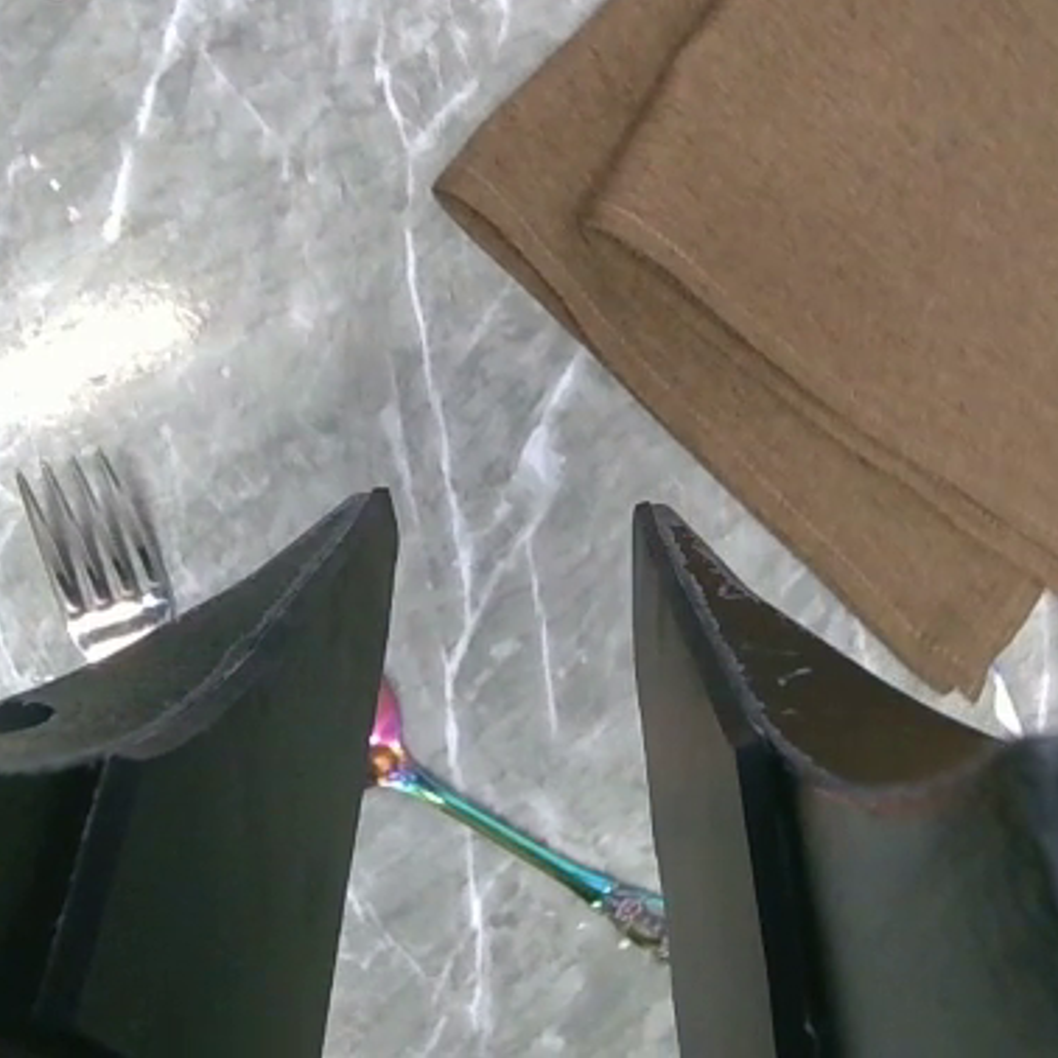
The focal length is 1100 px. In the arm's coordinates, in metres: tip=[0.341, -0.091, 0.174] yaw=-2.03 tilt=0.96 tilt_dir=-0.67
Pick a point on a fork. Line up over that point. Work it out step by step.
Fork: pixel (93, 535)
Where the gripper would land: (371, 484)
Offset right in the picture: about -0.072 m
Offset up in the picture: about -0.014 m
Picture right, in the arm's axes = (cos(yaw), sin(yaw)) = (cos(-2.03), sin(-2.03)) = (-0.443, -0.896)
Picture up, in the arm's axes = (-sin(yaw), cos(yaw)) = (0.896, -0.443)
Move = offset right * picture right + offset up * picture up = -0.072 * (-0.443, -0.896) + (-0.014) * (0.896, -0.443) = (0.019, 0.071) m
Target = tip + move = (0.341, -0.091) + (0.019, 0.071) = (0.360, -0.020) m
Length of the move = sqrt(0.019^2 + 0.071^2) = 0.073 m
Lined up before moving (within 0.02 m)? 0.073 >= 0.02, so no
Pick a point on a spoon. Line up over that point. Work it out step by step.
Spoon: pixel (633, 908)
Where the gripper would land: (371, 484)
Offset right in the picture: about 0.081 m
Offset up in the picture: about -0.127 m
Picture right, in the arm's axes = (cos(yaw), sin(yaw)) = (cos(-2.03), sin(-2.03)) = (-0.443, -0.896)
Picture up, in the arm's axes = (-sin(yaw), cos(yaw)) = (0.896, -0.443)
Move = offset right * picture right + offset up * picture up = 0.081 * (-0.443, -0.896) + (-0.127) * (0.896, -0.443) = (-0.150, -0.016) m
Target = tip + move = (0.341, -0.091) + (-0.150, -0.016) = (0.191, -0.107) m
Length of the move = sqrt((-0.150)^2 + (-0.016)^2) = 0.151 m
Lined up before moving (within 0.02 m)? 0.151 >= 0.02, so no
